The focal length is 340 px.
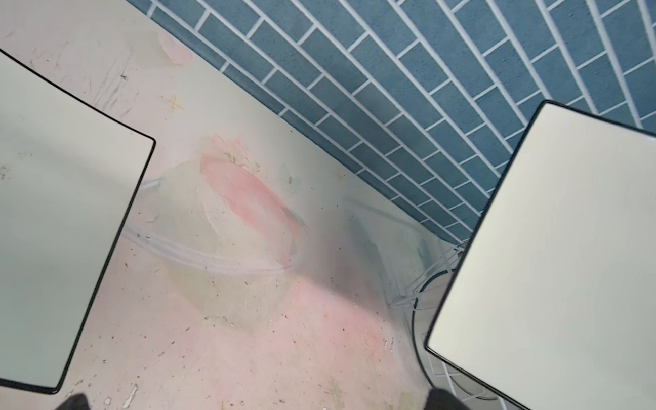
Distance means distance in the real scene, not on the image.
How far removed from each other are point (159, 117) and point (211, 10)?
186 millimetres

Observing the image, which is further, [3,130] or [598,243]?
[598,243]

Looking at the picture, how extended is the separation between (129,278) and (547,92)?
669mm

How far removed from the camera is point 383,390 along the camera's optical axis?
46.7 centimetres

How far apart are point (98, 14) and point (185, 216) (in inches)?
9.72

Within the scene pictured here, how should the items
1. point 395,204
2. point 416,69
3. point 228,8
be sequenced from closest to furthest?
point 228,8, point 416,69, point 395,204

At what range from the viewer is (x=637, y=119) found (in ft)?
2.32

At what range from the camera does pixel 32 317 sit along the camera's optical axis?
0.19 meters

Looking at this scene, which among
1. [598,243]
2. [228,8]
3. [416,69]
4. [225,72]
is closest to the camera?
[598,243]

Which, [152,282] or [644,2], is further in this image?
[644,2]

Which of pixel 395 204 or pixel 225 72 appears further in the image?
pixel 395 204

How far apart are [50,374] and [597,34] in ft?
2.41

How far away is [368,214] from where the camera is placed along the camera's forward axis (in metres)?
0.65

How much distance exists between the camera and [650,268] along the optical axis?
11.96 inches

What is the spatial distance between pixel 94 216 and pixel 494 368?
13.56 inches

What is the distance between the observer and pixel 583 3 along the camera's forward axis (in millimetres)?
530

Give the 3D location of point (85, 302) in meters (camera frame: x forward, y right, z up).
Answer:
(0.223, -0.182, -0.069)

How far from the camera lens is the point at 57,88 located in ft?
0.88

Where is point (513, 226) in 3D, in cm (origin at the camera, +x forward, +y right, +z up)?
(31.6, 14.5, -1.6)

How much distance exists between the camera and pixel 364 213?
0.64 metres

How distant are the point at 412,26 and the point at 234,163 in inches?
12.20

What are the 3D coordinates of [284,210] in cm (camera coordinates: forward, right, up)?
(46.5, -6.4, -0.8)

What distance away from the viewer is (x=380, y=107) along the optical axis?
614mm
